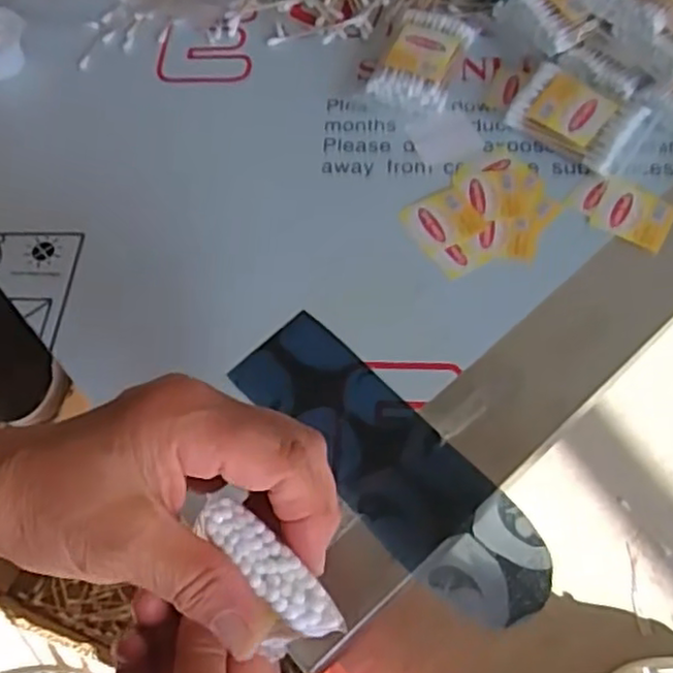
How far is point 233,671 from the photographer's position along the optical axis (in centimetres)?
29.2

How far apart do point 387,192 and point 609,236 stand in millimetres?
139

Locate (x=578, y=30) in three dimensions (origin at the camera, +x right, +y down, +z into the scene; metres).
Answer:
(0.160, -0.203, 0.466)

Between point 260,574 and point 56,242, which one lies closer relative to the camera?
point 260,574

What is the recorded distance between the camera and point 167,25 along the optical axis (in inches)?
20.62

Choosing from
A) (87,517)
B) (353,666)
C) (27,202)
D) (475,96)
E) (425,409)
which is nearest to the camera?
(87,517)

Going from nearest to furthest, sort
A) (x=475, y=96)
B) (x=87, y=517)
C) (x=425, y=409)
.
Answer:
(x=87, y=517) < (x=425, y=409) < (x=475, y=96)

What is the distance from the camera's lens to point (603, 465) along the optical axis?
0.81 metres

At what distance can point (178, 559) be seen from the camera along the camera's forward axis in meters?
0.23

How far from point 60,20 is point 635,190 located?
1.434 ft

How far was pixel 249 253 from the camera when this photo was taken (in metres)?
0.60

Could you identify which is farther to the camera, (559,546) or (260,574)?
(559,546)

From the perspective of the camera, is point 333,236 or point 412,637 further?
point 412,637

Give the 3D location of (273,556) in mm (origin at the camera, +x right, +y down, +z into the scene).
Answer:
(-22, 75, 240)

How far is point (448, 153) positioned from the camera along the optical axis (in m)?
0.46

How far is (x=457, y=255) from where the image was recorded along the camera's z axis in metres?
0.42

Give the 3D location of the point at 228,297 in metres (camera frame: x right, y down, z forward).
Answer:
(-0.094, -0.034, 0.611)

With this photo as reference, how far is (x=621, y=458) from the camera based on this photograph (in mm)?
819

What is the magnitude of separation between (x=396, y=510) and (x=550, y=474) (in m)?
0.52

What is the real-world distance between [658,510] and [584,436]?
0.11 metres

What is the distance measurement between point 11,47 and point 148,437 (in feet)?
1.31

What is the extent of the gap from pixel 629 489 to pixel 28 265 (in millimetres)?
677

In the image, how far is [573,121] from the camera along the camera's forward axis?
439 millimetres
